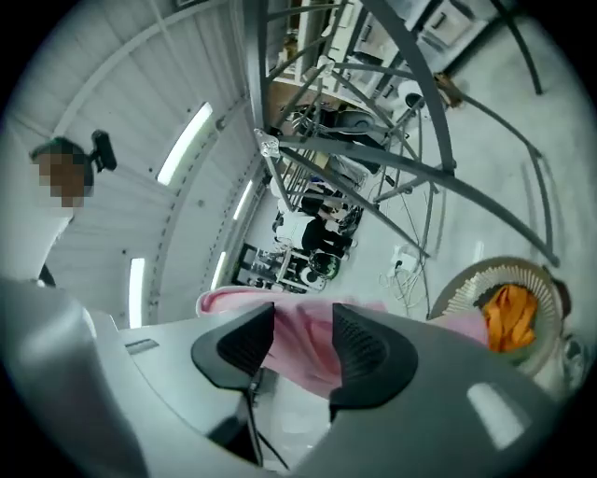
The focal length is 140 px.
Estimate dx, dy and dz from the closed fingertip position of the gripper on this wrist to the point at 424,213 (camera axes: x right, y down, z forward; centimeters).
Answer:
(84.0, -20.2, 65.4)

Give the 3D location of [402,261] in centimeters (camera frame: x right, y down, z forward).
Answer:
(67.1, 17.3, 80.5)

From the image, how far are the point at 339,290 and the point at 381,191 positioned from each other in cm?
128.7

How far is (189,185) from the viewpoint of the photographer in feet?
6.39

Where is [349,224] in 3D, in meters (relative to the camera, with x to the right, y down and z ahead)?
(0.678, -0.154, 1.900)

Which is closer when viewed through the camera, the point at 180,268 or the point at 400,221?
the point at 400,221

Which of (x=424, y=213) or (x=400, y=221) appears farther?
(x=400, y=221)

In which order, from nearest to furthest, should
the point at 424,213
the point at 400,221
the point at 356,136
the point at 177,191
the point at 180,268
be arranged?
the point at 424,213 → the point at 400,221 → the point at 356,136 → the point at 177,191 → the point at 180,268

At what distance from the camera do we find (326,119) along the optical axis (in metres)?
1.42

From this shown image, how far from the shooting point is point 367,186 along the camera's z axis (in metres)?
1.93

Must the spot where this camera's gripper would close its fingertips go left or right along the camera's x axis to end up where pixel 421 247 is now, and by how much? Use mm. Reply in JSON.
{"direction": "right", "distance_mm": 623}

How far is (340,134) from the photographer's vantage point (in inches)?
59.64

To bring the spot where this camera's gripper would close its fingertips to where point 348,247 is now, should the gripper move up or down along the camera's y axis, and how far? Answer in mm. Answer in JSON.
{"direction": "down", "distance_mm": 115}

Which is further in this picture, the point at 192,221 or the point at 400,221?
the point at 192,221

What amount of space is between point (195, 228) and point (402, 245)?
3.60 meters

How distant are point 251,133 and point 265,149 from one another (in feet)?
13.61

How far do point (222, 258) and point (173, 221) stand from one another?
1.91 metres

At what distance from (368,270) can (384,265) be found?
21.6cm

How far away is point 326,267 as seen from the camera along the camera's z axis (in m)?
1.90

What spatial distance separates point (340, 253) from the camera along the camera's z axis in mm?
1841

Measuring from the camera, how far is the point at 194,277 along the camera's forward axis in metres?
3.21

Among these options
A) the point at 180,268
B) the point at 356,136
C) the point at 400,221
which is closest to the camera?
the point at 400,221

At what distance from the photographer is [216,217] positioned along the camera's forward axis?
11.416ft

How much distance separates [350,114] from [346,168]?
88.0 cm

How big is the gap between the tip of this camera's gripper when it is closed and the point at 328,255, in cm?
194.5

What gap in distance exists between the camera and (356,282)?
4.345ft

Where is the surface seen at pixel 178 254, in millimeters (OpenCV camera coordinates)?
(-2553, 395, 2406)
